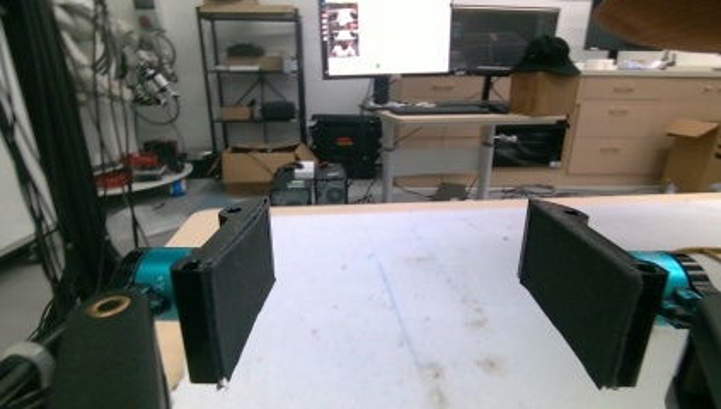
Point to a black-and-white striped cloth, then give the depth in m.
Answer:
Not visible.
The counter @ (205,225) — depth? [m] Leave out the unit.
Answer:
0.46
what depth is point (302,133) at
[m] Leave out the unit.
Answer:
3.03
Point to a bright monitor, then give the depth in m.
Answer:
(387,34), 1.68 m
